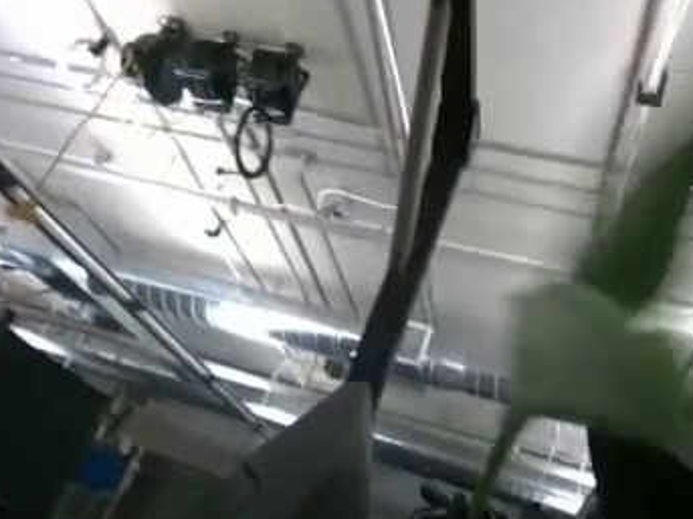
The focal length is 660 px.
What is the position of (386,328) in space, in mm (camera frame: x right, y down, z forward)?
(44, 73, 689)

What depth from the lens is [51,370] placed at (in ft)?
8.652

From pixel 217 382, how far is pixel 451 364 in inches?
76.50

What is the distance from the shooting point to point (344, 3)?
2.341 m

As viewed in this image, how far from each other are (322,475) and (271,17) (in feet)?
8.530

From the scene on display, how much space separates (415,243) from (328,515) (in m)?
0.648

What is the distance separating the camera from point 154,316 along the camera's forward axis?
15.355ft

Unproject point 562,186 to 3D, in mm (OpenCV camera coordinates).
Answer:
(880, -295, 2592)

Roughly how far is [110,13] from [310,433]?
3.008 metres

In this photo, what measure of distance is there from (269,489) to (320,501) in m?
0.012

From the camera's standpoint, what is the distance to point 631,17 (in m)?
1.910

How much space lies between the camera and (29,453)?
2.532m

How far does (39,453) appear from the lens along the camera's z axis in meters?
2.582

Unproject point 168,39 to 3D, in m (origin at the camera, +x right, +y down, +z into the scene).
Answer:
(-0.706, -0.885, 2.780)

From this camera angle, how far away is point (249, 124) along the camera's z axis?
2976mm

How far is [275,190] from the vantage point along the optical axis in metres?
3.292

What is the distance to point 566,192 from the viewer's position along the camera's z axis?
2.611 meters
